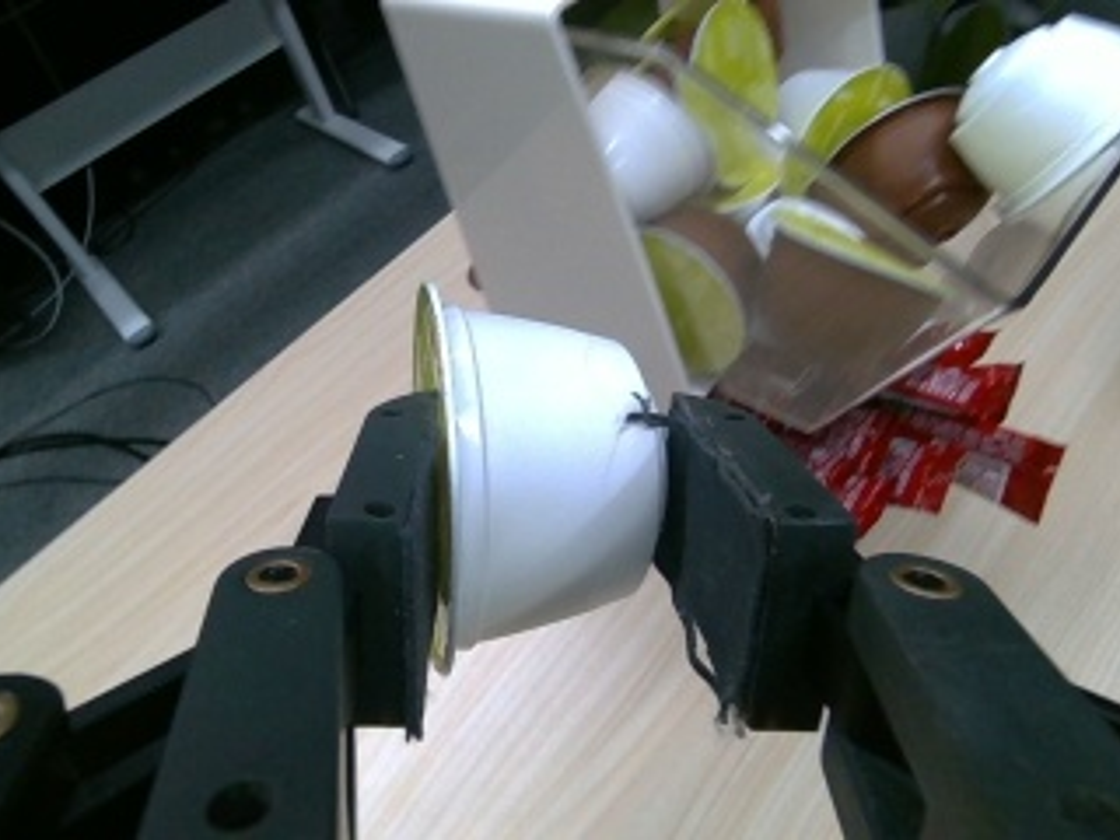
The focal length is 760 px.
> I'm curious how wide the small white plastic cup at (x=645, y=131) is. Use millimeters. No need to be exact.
22
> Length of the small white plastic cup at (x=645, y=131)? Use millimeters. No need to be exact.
38
